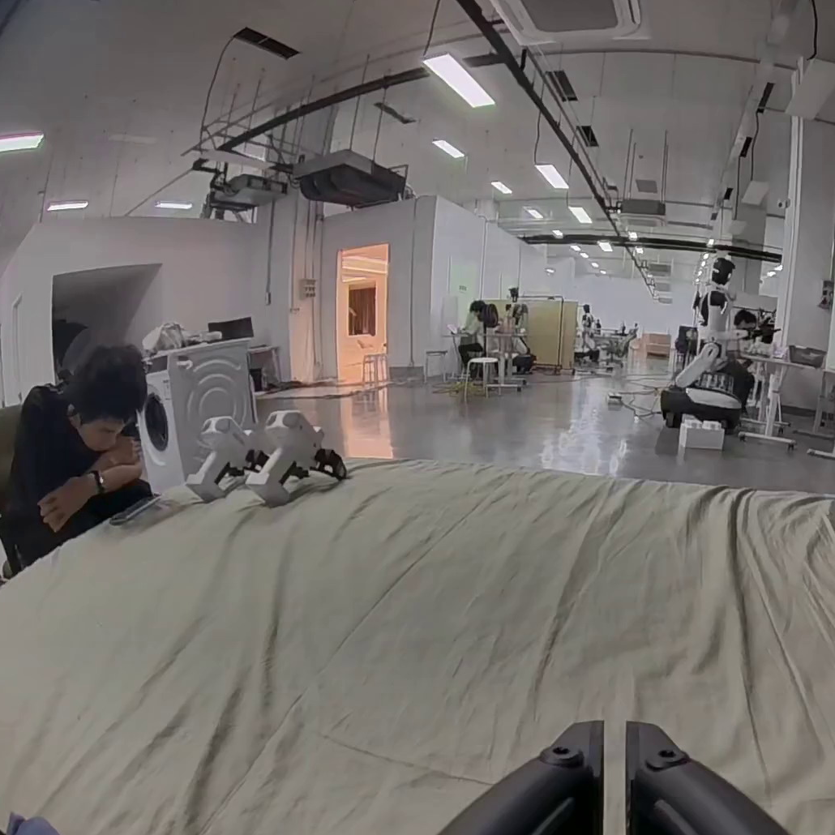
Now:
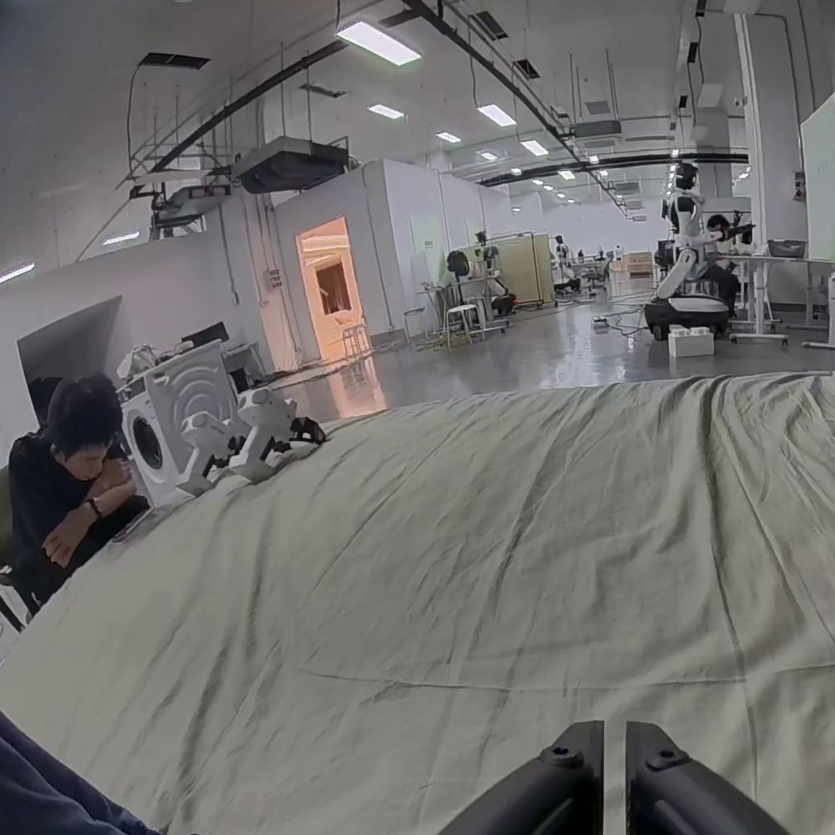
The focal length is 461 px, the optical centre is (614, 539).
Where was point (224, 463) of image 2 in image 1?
[238, 473]
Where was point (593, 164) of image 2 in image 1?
[632, 240]
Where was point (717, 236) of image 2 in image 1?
[742, 334]
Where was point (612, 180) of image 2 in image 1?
[646, 259]
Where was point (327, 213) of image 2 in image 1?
[373, 236]
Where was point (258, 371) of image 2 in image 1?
[274, 375]
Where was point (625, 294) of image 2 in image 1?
[640, 374]
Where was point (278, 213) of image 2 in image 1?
[327, 224]
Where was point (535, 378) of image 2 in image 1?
[540, 443]
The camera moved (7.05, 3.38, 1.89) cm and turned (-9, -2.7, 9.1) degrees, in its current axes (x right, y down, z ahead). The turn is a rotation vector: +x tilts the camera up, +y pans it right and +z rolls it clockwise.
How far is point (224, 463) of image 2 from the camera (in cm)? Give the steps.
Same point in image 1: (238, 473)
Lens distortion: too large to triangulate
Depth ≈ 85.2 cm
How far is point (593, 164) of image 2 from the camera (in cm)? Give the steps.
Same point in image 1: (632, 240)
Lens distortion: too large to triangulate
Depth ≈ 521.3 cm
